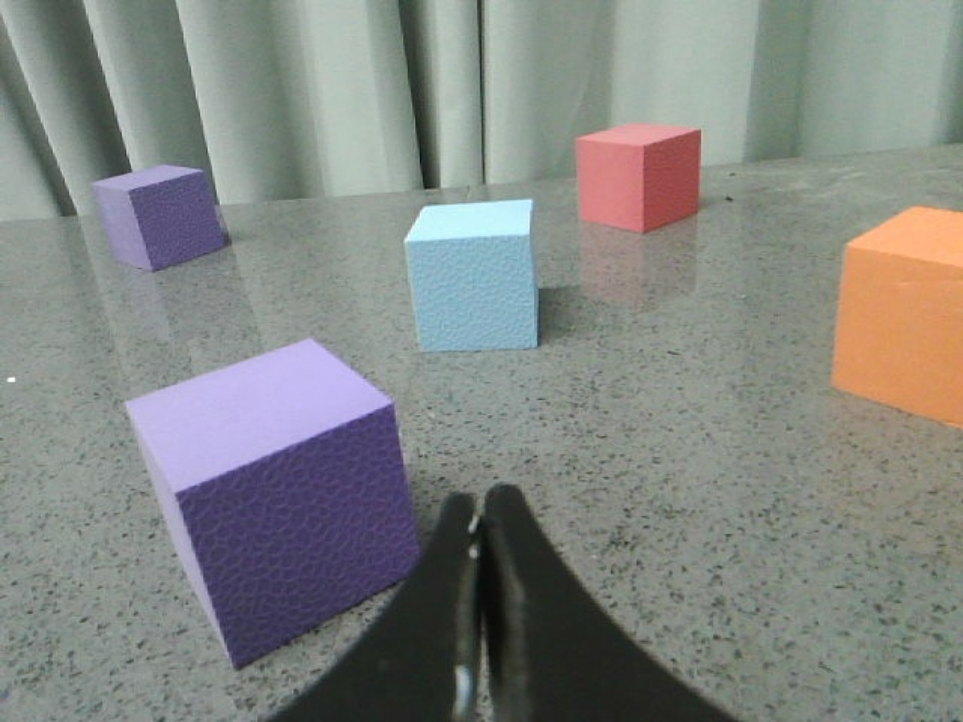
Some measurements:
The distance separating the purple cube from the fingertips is 9.7 cm.
